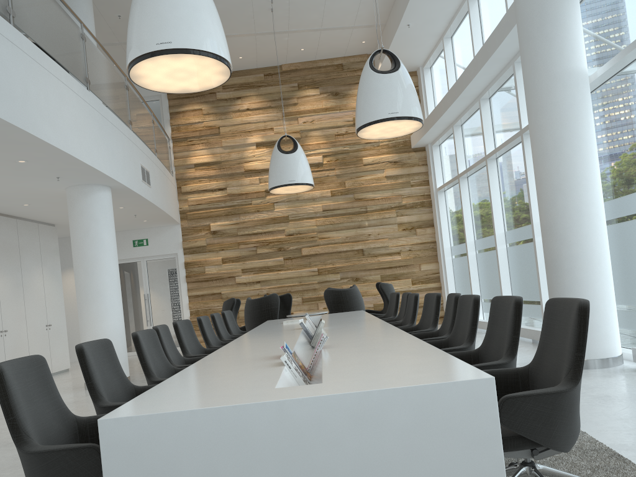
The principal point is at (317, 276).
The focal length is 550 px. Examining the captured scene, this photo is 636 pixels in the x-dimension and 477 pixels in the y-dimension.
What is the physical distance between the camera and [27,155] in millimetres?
6577

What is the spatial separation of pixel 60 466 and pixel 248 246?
1133 cm

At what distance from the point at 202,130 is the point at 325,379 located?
39.8ft

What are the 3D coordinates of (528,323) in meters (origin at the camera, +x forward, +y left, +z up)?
(9.19, -3.52, -0.79)

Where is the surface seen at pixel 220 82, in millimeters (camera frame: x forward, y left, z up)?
(4963, 881, 1751)

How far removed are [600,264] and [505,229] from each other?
13.3 feet

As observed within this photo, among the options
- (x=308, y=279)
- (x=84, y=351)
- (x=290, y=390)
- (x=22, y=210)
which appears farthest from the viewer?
(x=308, y=279)

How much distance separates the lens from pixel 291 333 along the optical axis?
5305mm

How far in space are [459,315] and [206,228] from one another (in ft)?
33.0

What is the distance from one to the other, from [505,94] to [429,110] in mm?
4013

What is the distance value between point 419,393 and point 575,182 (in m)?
4.62

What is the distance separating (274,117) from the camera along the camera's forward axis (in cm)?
1347

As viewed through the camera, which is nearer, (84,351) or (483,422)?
(483,422)

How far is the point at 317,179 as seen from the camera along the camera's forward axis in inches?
528

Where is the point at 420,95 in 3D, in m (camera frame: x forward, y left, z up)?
(13.24, -2.47, 4.36)

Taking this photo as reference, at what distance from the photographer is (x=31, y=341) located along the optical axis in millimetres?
10330

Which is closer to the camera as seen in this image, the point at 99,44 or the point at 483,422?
the point at 483,422

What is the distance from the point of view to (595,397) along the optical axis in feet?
14.9

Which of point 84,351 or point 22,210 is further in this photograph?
point 22,210

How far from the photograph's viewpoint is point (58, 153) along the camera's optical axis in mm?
6641

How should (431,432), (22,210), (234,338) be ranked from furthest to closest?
(22,210) → (234,338) → (431,432)

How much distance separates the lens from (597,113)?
6.46 m

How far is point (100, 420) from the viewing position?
6.79 ft
